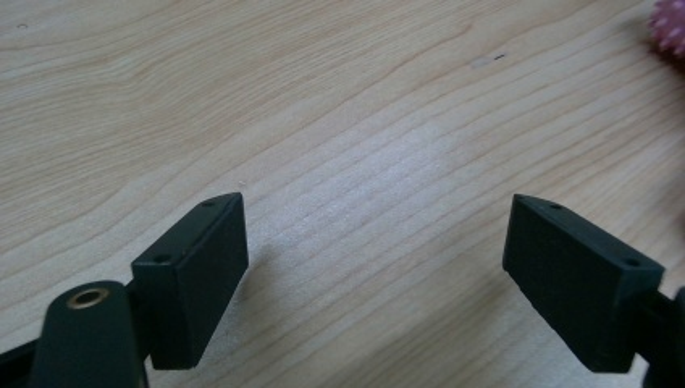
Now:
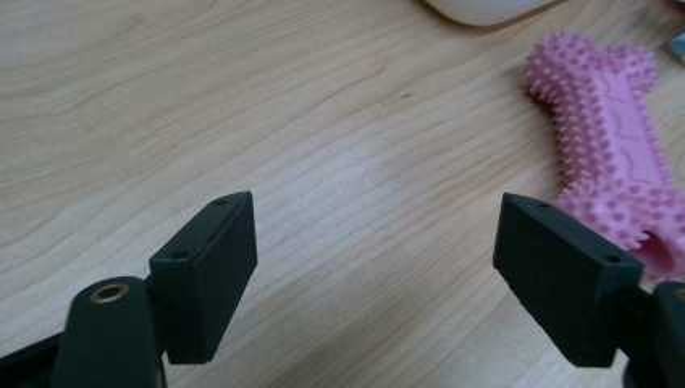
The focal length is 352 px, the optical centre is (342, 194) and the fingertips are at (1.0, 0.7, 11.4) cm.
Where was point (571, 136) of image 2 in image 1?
out of view
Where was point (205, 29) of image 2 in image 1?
out of view
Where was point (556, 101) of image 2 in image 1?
out of view
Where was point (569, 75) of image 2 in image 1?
out of view
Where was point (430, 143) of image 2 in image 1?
[533, 110]
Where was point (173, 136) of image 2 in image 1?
[238, 104]
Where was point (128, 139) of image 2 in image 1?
[191, 109]
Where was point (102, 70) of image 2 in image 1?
[163, 36]
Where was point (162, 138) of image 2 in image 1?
[226, 106]
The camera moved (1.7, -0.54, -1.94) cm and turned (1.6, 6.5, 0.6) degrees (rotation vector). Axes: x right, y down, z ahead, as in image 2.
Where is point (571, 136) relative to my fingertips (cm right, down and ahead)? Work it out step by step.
Same point in image 1: out of view, so can't triangulate
Estimated depth ~ 15.2 cm
Right of the camera = (x - centre x) * depth / focal length = (571 - 342) * 15.2 / 352 = 9.9 cm
Down from the camera = (y - centre y) * depth / focal length = (136 - 194) * 15.2 / 352 = -2.5 cm
Offset = (right, down, depth) - fingertips = (9.9, -2.5, 15.2) - (1.0, 0.7, 11.4) = (8.9, -3.2, 3.8) cm
Between the fingers? no
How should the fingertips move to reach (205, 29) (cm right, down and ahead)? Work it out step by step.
Same point in image 1: out of view, so can't triangulate
Estimated depth ~ 18.3 cm
Right of the camera = (x - centre x) * depth / focal length = (205 - 342) * 18.3 / 352 = -7.1 cm
Down from the camera = (y - centre y) * depth / focal length = (29 - 194) * 18.3 / 352 = -8.6 cm
Offset = (right, down, depth) - fingertips = (-7.1, -8.6, 18.3) - (1.0, 0.7, 11.4) = (-8.1, -9.3, 6.9) cm
Between the fingers? no
